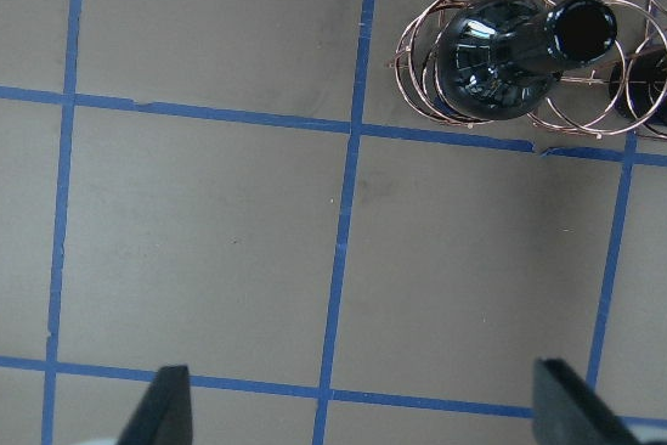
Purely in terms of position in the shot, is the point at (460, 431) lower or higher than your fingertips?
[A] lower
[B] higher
[A]
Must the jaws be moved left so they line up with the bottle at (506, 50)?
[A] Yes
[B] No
[B]
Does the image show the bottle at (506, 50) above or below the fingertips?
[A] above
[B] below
[A]
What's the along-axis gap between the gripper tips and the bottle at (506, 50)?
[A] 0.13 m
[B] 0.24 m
[A]
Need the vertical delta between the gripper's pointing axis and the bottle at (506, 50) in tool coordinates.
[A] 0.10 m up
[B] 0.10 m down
[A]
